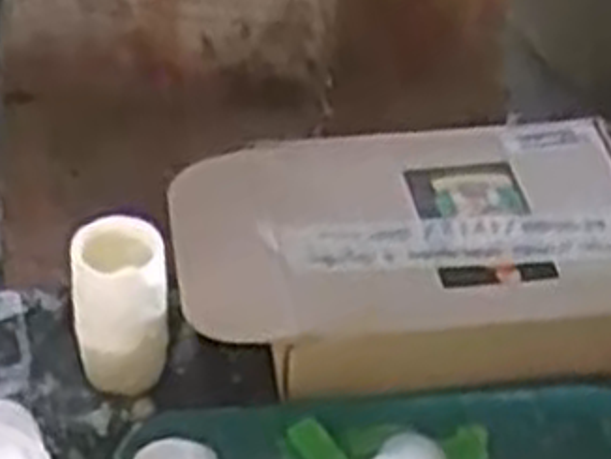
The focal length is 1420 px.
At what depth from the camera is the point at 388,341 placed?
899mm

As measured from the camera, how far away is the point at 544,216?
3.186 ft

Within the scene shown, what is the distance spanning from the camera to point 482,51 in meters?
1.81

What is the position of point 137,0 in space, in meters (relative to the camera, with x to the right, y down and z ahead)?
(-0.176, -0.240, 1.479)

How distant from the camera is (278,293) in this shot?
0.91 meters

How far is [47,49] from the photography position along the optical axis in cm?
150.8

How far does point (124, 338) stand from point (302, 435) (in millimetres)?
128

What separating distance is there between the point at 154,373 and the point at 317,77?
0.69 m

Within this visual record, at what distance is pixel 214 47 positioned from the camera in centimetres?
150.8

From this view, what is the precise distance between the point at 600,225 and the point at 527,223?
4.8 centimetres

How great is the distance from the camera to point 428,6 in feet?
5.71

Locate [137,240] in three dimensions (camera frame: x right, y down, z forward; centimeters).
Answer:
(-10.4, 0.7, 87.2)

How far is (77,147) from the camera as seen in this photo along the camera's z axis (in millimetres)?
1605

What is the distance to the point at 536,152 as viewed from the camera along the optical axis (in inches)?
40.36

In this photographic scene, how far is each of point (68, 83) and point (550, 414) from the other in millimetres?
792

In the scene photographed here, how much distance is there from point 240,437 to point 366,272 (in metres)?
0.14

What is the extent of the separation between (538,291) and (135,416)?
272 mm

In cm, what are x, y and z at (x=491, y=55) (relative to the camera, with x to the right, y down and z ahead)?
(23.5, -22.1, 182.6)
